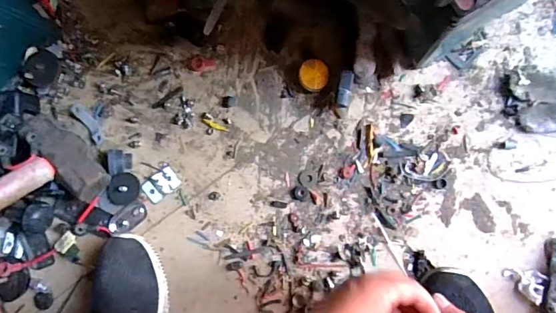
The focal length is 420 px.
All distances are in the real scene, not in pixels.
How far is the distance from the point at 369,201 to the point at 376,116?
99 mm

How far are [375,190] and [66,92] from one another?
1.319 ft

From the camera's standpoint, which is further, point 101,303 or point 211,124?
point 211,124

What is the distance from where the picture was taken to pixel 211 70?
0.515 metres

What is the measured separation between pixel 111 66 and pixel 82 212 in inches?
7.33

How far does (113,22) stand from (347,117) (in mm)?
316

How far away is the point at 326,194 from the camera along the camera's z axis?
493 mm

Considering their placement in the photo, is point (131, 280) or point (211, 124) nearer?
point (131, 280)

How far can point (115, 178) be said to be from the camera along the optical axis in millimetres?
521

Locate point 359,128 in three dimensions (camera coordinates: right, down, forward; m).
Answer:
(0.094, -0.032, 0.489)

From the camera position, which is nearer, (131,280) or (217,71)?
(131,280)

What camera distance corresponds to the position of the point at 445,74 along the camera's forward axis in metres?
0.477

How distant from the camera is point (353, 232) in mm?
489

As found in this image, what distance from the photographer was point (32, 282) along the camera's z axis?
1.761ft

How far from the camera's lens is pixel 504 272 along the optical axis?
46.4 centimetres

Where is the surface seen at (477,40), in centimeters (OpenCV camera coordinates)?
(22.3, -13.0, 47.3)

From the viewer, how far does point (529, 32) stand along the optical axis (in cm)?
46.5

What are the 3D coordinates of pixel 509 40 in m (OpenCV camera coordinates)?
(0.256, -0.129, 0.468)

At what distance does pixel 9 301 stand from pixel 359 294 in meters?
0.455

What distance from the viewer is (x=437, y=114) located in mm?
478

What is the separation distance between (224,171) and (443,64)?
28.2 cm
